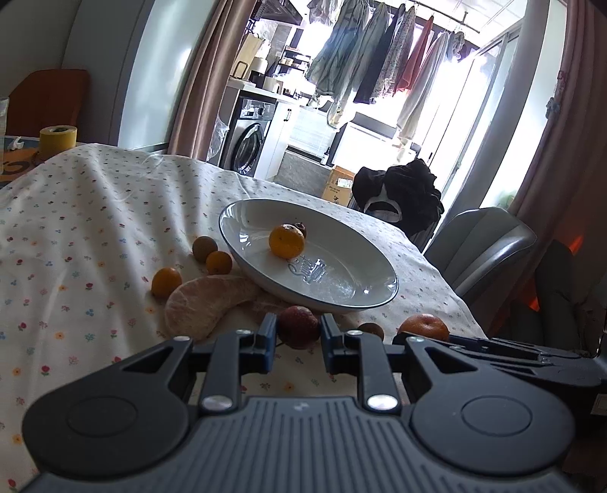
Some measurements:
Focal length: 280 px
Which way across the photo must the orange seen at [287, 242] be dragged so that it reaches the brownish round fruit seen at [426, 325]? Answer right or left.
Right
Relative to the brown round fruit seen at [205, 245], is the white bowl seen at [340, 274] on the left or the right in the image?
Right
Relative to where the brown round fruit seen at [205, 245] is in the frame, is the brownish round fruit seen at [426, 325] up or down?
Down
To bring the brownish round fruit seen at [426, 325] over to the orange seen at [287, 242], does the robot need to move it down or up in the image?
Up
